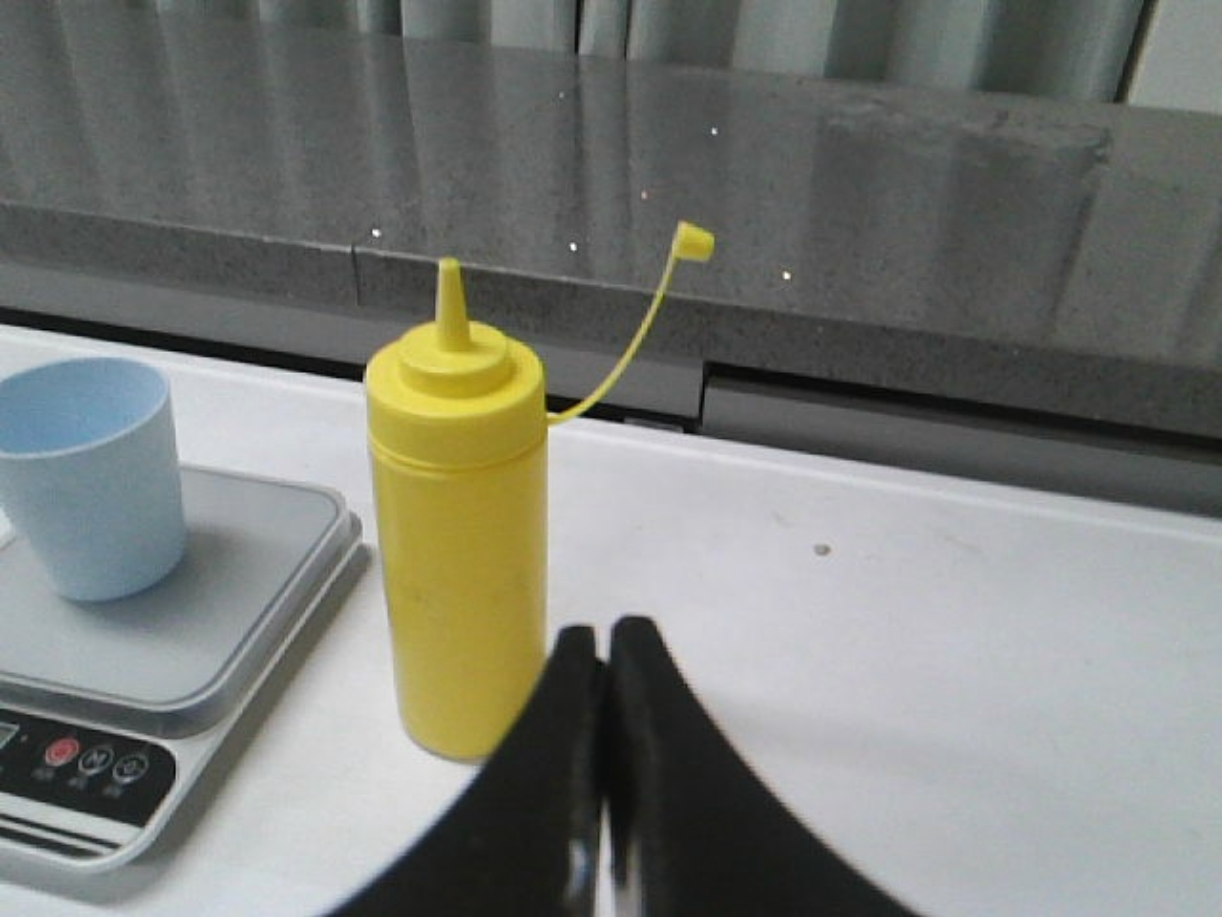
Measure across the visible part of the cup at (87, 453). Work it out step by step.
Actual size ≈ 10.4 cm
Edges: (80, 357), (100, 601)
Size in the image = √((100 − 80)² + (601 − 357)²) = 245 px
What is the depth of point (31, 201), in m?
0.628
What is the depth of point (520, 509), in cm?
33.4
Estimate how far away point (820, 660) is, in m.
0.436
